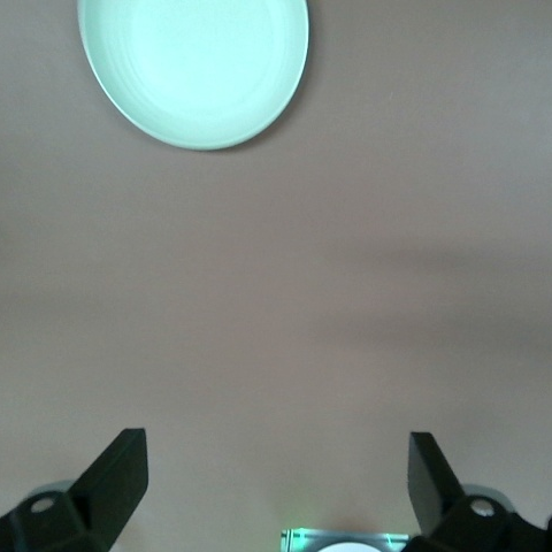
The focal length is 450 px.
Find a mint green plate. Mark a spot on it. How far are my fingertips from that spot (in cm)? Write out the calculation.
Where the fingertips would meet: pixel (281, 439), depth ≈ 16.4 cm
Mint green plate: pixel (194, 64), depth ≈ 47.2 cm
Ahead = object depth - fingertip depth = 47.2 - 16.4 = 30.8 cm
Right of the fingertips ≈ -11.3 cm
Down from the fingertips ≈ -28.7 cm
Straight-line distance = sqrt(ahead^2 + right^2 + down^2) = sqrt(30.8^2 + (-11.3)^2 + (-28.7)^2) = 43.6 cm
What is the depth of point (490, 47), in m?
0.47
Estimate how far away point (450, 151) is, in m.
0.51
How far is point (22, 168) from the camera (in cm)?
50.5
